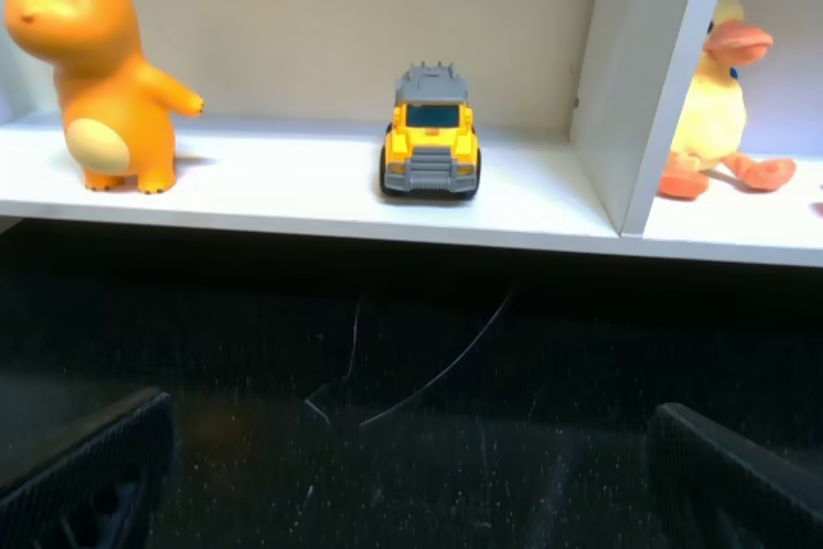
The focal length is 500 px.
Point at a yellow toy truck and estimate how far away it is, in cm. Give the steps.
Position in the image: (430, 151)
Edges: (387, 128), (474, 131)
Size in the image = √((474 - 387)² + (131 - 128)²) = 87 px
Physical size ≈ 5.3 cm
Depth = focal length × physical size / size in the image = 500 × 5.3 / 87 = 30.5 cm
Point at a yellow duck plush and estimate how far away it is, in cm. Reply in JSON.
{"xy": [707, 138], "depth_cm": 32.5}
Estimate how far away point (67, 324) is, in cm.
36.2
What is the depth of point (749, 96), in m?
0.38
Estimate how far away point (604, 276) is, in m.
0.41
